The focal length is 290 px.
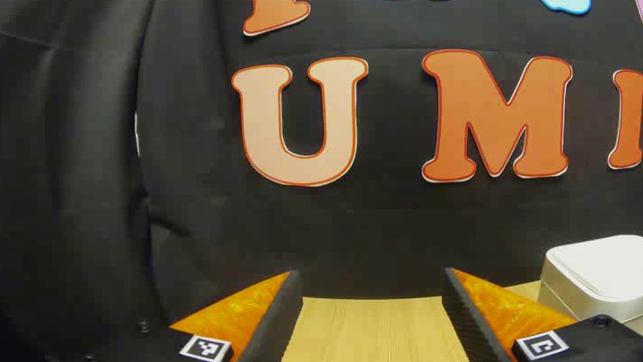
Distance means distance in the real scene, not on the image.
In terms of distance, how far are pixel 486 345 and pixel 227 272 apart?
2.224ft

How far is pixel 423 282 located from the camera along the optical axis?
1.898ft

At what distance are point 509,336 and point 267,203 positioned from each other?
57.4 centimetres

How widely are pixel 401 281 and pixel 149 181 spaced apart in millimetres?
643

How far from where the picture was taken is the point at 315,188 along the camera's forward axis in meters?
0.585

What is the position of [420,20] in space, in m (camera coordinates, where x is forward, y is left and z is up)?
(0.469, -0.190, 0.367)

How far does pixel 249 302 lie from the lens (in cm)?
11.2

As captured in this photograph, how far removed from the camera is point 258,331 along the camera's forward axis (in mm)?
90

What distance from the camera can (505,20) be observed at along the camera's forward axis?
0.424 m

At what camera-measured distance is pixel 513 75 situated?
447 millimetres

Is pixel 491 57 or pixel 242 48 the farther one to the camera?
pixel 242 48

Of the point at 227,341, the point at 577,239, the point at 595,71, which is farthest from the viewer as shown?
the point at 577,239

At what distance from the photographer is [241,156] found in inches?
24.61

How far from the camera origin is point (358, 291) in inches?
24.09

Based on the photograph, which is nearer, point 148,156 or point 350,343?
point 350,343

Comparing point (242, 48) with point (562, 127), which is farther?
point (242, 48)

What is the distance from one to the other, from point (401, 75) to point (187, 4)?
0.600 metres

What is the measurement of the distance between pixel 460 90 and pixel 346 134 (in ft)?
0.801

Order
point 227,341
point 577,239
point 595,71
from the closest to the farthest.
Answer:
point 227,341 < point 595,71 < point 577,239

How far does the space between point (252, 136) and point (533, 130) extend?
23.25 inches

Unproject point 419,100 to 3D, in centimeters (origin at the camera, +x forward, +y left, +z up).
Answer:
(50.3, -18.5, 17.4)

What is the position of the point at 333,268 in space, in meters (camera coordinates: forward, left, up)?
(0.611, -0.021, -0.219)

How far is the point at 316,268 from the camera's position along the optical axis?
61.9 centimetres
